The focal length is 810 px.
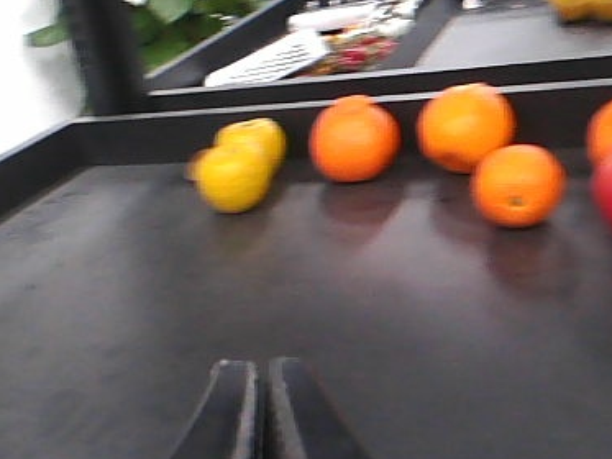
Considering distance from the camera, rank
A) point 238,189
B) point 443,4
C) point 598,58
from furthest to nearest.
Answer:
point 443,4, point 598,58, point 238,189

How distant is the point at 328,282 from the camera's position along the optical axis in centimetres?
73.6

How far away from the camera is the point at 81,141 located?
3.890 feet

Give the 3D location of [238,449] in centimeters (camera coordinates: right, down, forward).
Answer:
(-0.8, 2.4, 9.0)

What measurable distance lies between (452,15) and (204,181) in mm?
888

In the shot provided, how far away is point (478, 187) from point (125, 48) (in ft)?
2.089

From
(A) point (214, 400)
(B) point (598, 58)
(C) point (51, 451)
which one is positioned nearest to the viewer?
(A) point (214, 400)

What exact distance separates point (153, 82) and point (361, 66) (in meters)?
0.354

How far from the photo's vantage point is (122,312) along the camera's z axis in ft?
2.468

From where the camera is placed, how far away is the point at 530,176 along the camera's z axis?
73.3 centimetres

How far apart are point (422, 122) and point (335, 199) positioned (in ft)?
0.418

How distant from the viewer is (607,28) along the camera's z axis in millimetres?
1325

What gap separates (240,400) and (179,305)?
65.7 centimetres

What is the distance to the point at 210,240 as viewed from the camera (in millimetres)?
872

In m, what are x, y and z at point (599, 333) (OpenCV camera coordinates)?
(0.207, 0.074, 0.593)

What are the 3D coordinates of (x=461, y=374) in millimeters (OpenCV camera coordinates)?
(108, 102, 578)

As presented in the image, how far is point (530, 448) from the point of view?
1.641 ft

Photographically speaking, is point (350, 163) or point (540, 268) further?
point (350, 163)

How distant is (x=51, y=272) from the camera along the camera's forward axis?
0.863 m

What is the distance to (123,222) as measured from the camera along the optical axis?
0.968m

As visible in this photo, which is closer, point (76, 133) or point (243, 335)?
point (243, 335)

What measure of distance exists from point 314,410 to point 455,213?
2.416 feet

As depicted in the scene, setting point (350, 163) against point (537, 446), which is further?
point (350, 163)
